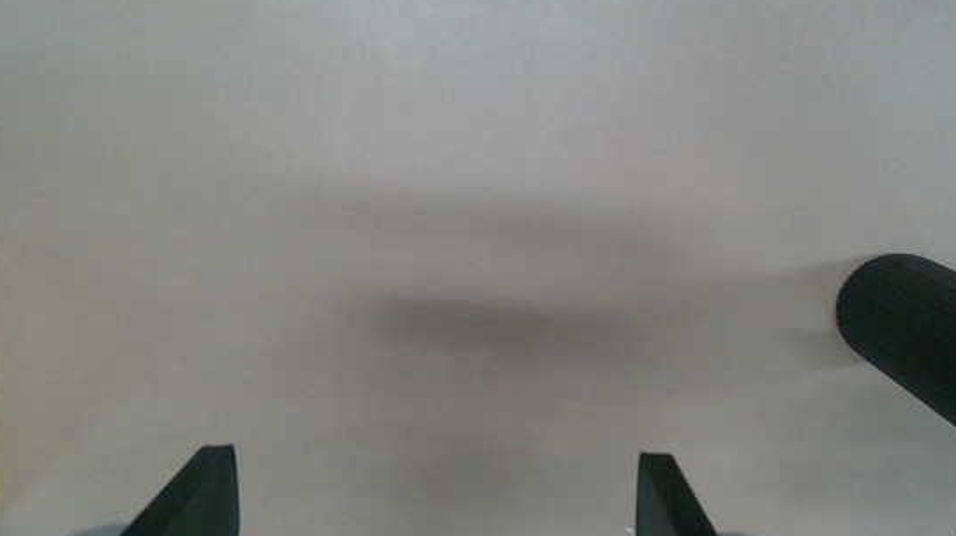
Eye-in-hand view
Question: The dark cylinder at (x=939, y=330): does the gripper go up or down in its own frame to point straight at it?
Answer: Down.

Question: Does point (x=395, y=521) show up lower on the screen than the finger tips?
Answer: Yes.

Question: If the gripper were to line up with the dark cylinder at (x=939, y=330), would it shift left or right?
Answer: Right.

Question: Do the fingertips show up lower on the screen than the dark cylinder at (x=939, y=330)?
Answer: Yes.

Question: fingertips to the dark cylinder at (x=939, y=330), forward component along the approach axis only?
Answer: About 266 millimetres.

